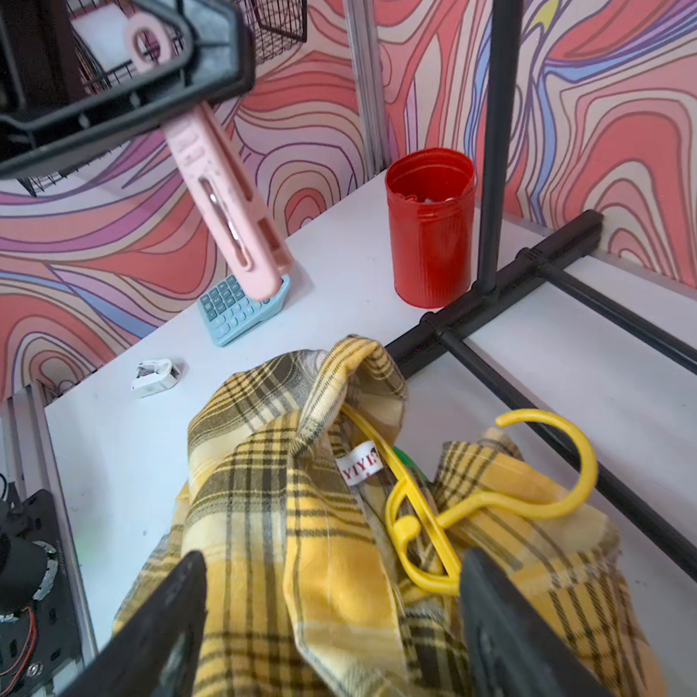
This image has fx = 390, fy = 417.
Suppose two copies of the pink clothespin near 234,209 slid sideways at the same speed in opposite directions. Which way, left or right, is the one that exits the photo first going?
Left
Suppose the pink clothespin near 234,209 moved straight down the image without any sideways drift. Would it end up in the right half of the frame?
No
